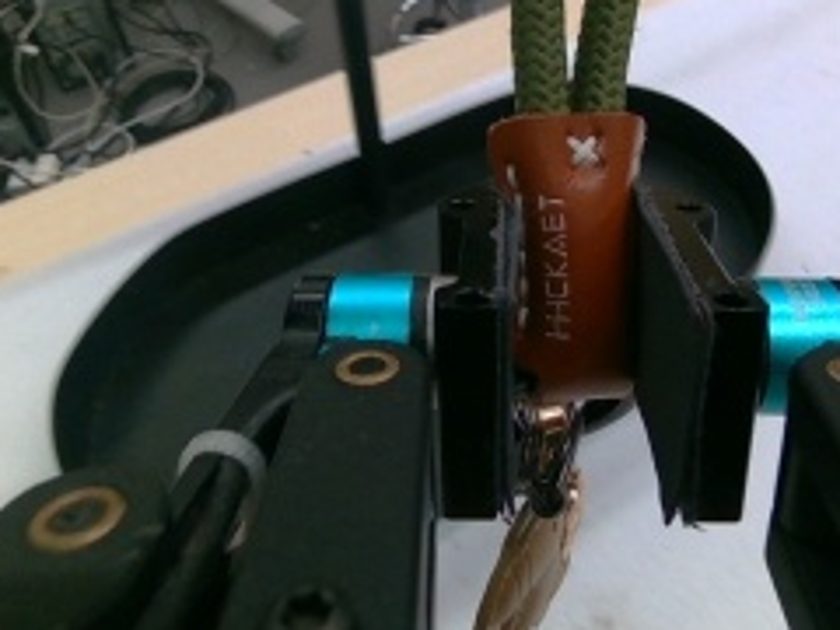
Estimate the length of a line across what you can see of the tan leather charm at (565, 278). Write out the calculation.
True size: about 3.5 cm
Opposite edges: (565, 117), (565, 400)
Size in the image = 400 - 117 = 283 px
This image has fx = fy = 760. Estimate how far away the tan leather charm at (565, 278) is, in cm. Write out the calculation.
Distance from the camera = focal length * true size / size in the image = 760 * 3.5 / 283 = 9.4 cm
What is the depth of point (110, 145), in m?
1.484
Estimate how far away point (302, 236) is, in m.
0.348
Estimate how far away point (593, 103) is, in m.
0.090
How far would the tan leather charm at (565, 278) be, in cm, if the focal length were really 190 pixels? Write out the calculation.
Distance from the camera = focal length * true size / size in the image = 190 * 3.5 / 283 = 2.3 cm
